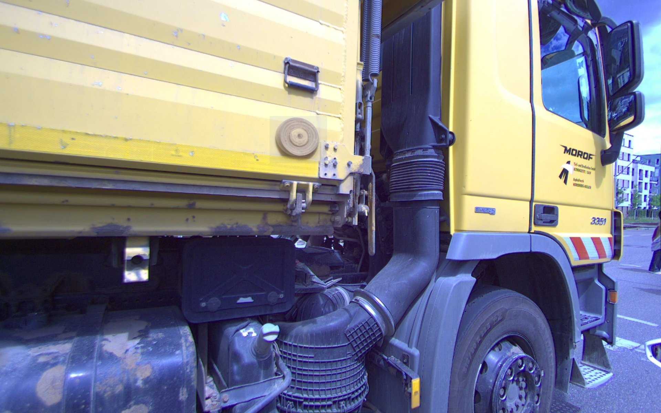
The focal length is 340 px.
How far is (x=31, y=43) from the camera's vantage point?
100 centimetres

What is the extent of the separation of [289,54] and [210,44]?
241 mm

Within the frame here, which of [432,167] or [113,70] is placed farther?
[432,167]

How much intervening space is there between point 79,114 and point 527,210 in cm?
208

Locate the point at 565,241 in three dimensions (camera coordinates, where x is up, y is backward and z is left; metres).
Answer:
(-0.20, -2.18, -1.49)

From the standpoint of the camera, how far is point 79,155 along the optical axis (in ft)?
3.53

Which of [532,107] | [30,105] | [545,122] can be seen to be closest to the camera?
[30,105]

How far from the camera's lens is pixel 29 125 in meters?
1.00

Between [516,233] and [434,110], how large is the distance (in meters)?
0.78

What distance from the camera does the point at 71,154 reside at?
1060mm

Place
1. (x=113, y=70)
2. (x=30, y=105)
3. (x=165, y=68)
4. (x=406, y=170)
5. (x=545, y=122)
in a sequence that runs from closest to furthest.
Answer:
(x=30, y=105)
(x=113, y=70)
(x=165, y=68)
(x=406, y=170)
(x=545, y=122)

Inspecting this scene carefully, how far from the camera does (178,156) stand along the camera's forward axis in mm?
1288

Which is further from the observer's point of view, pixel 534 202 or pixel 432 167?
pixel 534 202

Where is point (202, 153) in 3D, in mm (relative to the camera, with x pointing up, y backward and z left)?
(211, -1334, 512)

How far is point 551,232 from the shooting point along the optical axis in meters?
2.02

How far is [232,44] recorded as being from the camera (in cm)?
105

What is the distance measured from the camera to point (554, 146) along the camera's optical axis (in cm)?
202

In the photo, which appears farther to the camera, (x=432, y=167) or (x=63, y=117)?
(x=432, y=167)

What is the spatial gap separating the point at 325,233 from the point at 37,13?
219 cm

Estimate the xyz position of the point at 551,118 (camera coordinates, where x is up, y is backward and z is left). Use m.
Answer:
(0.52, -2.04, -1.32)

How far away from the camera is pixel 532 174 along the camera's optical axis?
6.08 feet

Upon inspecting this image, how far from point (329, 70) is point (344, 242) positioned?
1.73 meters

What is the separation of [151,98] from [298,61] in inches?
22.8
